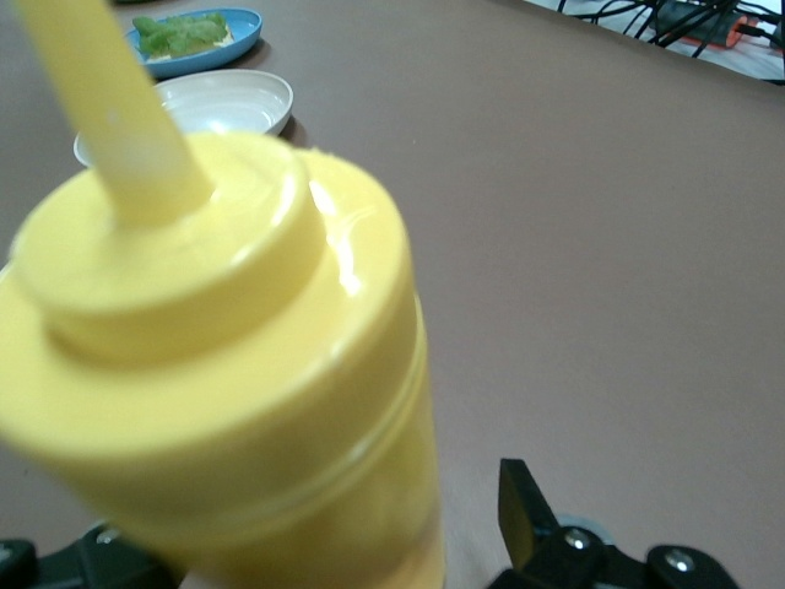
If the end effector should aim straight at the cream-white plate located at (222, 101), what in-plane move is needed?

6.5 inches to the left, 8.8 inches up

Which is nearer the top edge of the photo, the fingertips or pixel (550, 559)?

The fingertips

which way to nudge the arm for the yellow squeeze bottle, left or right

Left

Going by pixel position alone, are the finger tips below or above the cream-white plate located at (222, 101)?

Below

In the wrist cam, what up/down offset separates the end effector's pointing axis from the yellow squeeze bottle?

2.4 inches up

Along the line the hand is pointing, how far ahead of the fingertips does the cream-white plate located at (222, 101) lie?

13.9 inches

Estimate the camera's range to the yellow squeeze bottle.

2.8 inches

